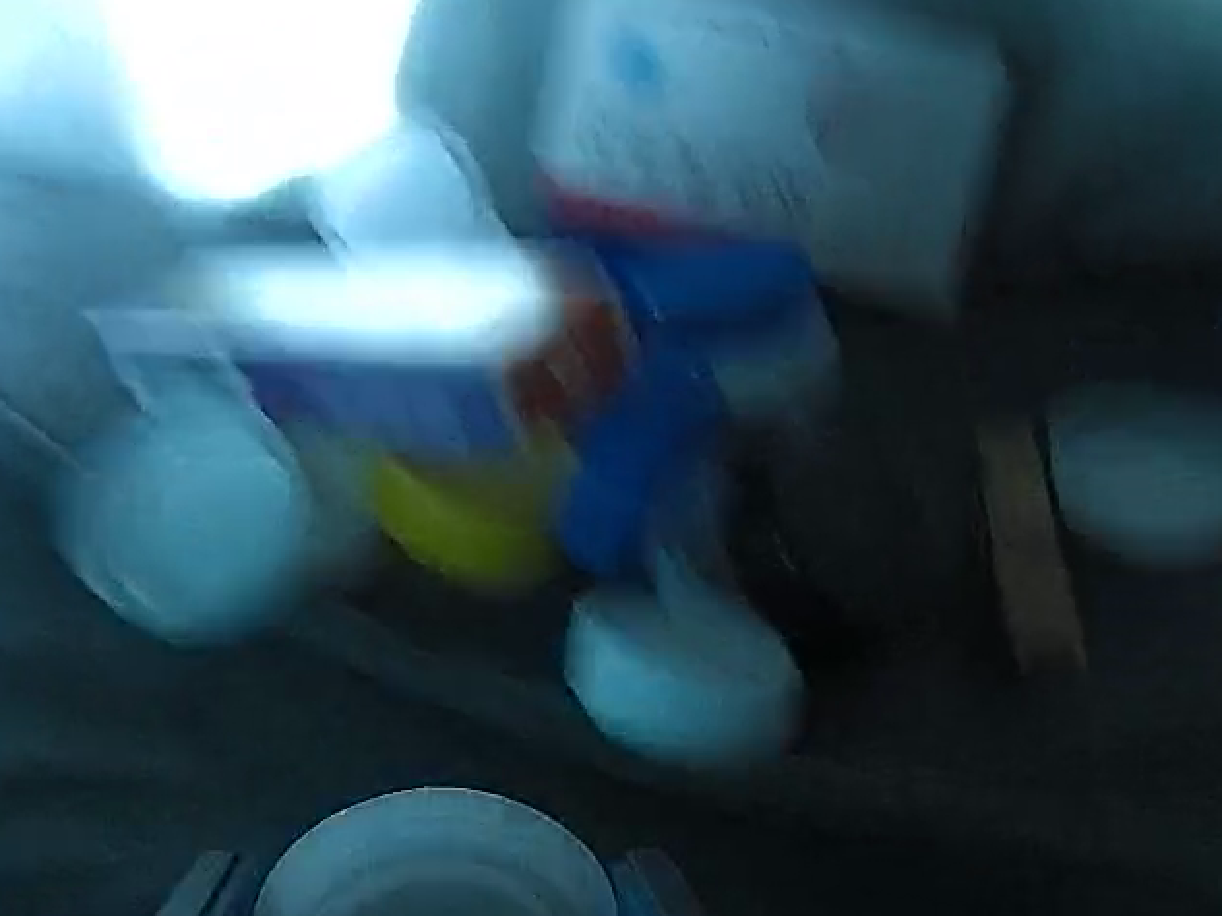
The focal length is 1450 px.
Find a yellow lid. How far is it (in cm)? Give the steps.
Pixel: (467, 519)
Edges: (382, 528), (552, 518)
Apparent size = sqrt((552 - 382)**2 + (528 - 518)**2) = 170 px
True size ~ 3.1 cm
Distance from the camera = focal length * true size / apparent size = 1450 * 3.1 / 170 = 26.4 cm
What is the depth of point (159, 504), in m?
0.250
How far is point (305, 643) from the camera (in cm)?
24.2
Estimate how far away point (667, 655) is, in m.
0.216
